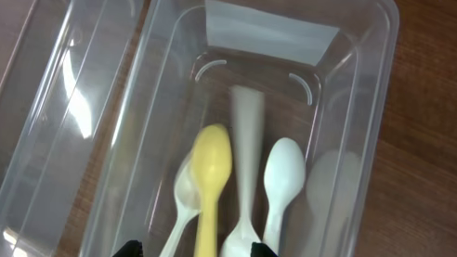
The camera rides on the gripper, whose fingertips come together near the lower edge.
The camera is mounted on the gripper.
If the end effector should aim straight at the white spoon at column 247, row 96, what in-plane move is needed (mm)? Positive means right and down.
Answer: 42, -3
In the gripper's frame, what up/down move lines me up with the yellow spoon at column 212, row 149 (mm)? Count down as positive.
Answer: 27
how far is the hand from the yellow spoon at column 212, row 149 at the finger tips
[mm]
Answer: 140
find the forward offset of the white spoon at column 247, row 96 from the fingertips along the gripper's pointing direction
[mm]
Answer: 178
